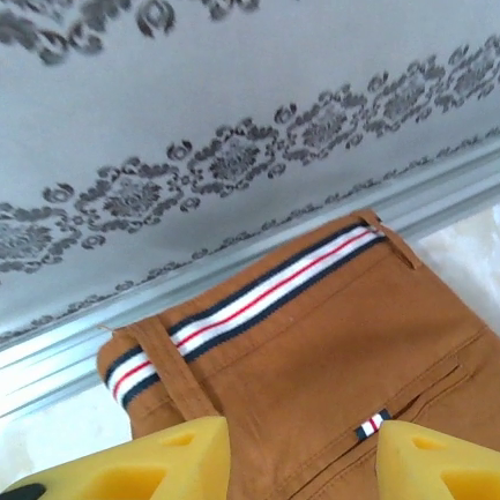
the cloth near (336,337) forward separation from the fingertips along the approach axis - 173 millimetres.
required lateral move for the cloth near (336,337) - Right.
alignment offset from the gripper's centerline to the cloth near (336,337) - Right 20 millimetres; down 90 millimetres.
